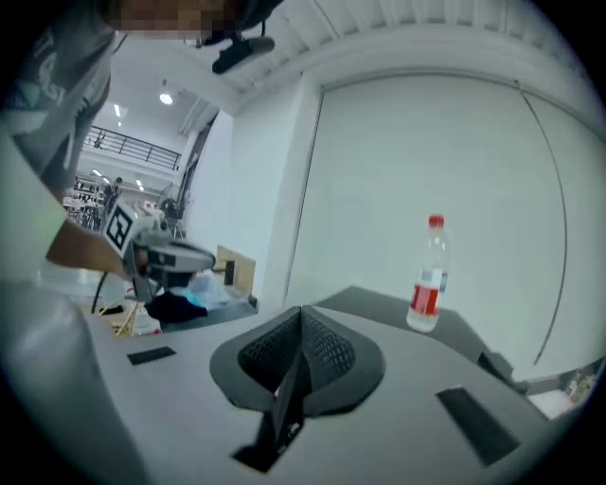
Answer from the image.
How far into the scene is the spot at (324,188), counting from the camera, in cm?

88.1cm

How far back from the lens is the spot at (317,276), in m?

0.855m

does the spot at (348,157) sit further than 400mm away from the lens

Yes

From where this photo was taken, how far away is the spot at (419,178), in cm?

58.7cm

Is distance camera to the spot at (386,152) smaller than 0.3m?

No

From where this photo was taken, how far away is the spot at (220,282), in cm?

86.4cm

